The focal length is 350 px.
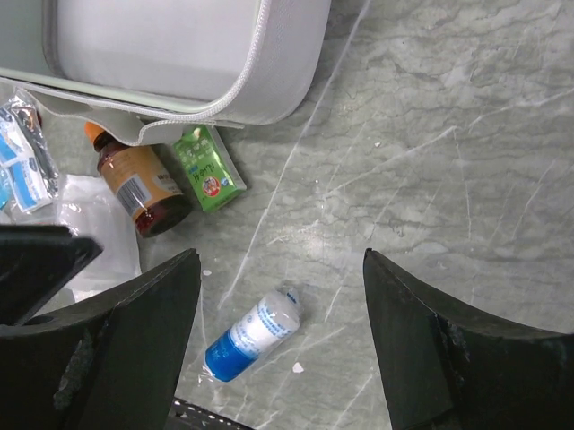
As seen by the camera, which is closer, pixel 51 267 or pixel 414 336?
pixel 414 336

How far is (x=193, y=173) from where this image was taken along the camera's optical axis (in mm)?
263

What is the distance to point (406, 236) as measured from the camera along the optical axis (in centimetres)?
23.1

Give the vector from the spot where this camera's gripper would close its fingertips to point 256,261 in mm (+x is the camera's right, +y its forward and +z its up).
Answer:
(-24, 127, -19)

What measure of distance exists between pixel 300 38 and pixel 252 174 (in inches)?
4.10

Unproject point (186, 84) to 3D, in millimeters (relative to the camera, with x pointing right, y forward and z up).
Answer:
(-82, 267, 98)

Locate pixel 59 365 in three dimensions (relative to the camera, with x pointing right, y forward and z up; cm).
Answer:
(-4.1, 6.1, -2.7)

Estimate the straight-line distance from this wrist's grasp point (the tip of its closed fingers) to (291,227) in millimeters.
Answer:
112

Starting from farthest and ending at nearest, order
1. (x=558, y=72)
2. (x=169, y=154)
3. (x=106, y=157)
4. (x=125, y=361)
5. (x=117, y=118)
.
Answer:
1. (x=169, y=154)
2. (x=106, y=157)
3. (x=117, y=118)
4. (x=558, y=72)
5. (x=125, y=361)

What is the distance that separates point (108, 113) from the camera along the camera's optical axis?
238 mm

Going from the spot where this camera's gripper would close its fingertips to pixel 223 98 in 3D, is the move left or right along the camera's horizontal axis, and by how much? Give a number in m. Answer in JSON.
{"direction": "left", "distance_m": 0.029}

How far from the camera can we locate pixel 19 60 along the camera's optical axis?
0.926ft

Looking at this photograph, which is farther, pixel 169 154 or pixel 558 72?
pixel 169 154

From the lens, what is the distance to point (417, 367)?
3.28 inches

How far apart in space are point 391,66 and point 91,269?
0.320 meters

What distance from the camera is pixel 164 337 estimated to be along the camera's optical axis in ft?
0.354

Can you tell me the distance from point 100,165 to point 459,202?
0.253 meters

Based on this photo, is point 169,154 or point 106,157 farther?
point 169,154

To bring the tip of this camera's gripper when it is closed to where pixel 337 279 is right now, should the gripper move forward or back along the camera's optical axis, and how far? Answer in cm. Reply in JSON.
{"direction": "forward", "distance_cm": 10.4}

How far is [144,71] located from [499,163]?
0.870 ft

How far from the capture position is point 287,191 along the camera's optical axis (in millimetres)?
257

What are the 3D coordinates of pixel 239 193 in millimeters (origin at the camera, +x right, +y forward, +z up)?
(-40, 264, 15)

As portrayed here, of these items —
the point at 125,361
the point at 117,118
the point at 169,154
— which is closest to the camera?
the point at 125,361

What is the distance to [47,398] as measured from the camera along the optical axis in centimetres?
6.1

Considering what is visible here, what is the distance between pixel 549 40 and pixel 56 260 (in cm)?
29.8

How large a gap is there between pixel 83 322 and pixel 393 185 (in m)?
0.195

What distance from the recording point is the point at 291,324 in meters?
0.246
